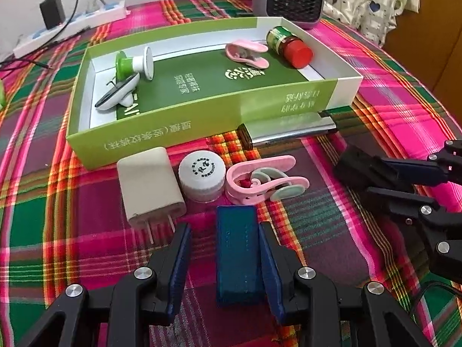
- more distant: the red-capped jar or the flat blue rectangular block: The red-capped jar.
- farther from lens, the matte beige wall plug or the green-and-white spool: The green-and-white spool.
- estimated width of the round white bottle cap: 25 millimetres.
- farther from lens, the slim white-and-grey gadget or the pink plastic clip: The pink plastic clip.
